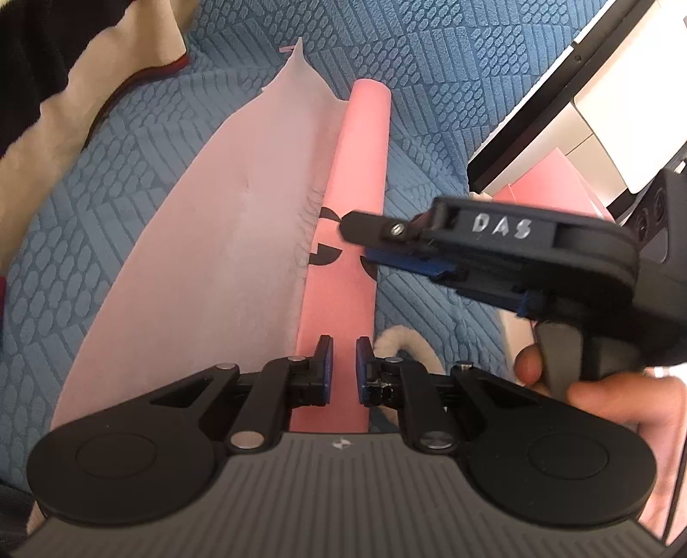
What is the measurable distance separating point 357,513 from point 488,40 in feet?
1.235

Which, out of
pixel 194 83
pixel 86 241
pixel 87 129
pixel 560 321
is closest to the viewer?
pixel 560 321

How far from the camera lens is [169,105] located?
20.6 cm

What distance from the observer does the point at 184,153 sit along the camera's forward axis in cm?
19.4

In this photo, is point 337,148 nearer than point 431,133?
Yes

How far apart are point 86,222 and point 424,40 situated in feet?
1.087

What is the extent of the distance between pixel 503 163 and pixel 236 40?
0.343 meters

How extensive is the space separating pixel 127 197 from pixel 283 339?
0.129m

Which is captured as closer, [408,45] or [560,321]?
[560,321]

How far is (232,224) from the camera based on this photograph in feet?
0.588

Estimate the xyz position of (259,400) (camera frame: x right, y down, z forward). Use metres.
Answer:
(-0.021, 0.033, 0.076)

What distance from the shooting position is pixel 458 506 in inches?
1.56

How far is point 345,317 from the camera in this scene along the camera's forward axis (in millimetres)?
164

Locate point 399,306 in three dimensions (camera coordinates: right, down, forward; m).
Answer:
(0.041, 0.023, 0.218)

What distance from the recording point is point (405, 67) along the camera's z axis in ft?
0.925

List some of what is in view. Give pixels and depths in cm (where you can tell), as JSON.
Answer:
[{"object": "blue quilted cover", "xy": [429, 64], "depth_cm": 27.5}, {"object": "pink sheet", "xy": [193, 240]}, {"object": "roll", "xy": [360, 171], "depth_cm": 21.1}]

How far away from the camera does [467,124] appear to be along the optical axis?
31.8cm

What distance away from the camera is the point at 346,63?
28.2cm
